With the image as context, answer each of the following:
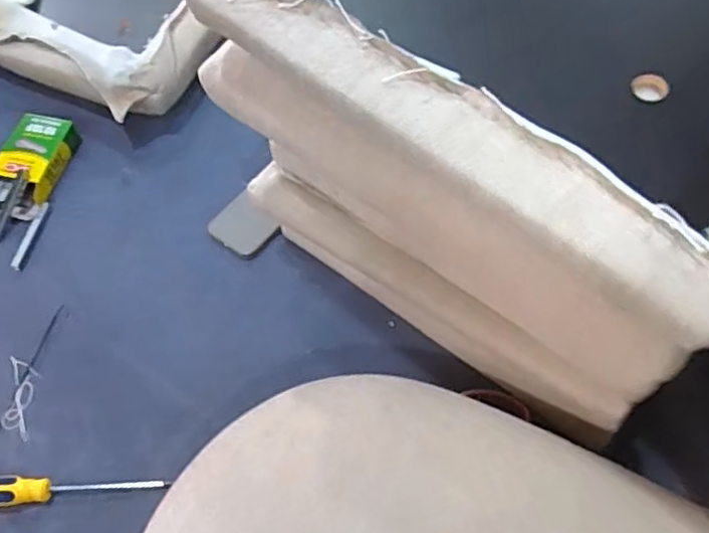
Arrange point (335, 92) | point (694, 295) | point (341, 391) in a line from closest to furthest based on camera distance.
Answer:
point (694, 295) → point (335, 92) → point (341, 391)

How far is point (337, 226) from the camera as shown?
679mm

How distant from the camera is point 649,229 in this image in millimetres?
375

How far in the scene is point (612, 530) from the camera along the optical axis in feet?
1.69

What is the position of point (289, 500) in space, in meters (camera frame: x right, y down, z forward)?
(-0.060, 0.214, 0.578)

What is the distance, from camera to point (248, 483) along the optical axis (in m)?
0.60

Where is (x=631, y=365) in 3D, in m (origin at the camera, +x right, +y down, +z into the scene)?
(0.207, 0.074, 0.481)

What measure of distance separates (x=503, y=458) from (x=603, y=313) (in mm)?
190

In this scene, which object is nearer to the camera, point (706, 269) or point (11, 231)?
point (706, 269)

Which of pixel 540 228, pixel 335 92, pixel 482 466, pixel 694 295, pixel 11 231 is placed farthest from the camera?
pixel 11 231

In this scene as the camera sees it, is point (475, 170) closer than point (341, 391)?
Yes

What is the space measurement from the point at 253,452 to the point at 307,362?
0.489 feet

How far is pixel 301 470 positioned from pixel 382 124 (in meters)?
0.33

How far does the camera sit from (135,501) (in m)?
0.67

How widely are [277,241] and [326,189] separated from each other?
0.16 meters

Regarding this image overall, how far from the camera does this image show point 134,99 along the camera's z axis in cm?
89.4

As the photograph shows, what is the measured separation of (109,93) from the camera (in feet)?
2.94

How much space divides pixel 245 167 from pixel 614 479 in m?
0.59

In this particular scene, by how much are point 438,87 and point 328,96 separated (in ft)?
0.26

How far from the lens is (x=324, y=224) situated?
0.69 meters

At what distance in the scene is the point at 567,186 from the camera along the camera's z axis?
0.40 meters

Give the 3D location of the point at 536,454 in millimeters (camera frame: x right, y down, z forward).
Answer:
(162, 167, 567)
